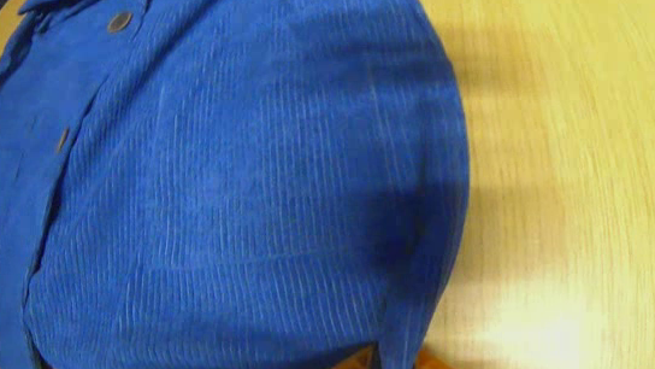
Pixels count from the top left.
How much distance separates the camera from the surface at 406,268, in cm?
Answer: 14 centimetres
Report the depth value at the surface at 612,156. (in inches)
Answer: 5 inches
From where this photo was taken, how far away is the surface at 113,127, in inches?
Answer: 8 inches
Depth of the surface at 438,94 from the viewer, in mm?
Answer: 154 millimetres
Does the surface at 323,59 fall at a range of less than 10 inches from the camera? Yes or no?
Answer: yes
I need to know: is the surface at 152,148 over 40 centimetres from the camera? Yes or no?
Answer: no
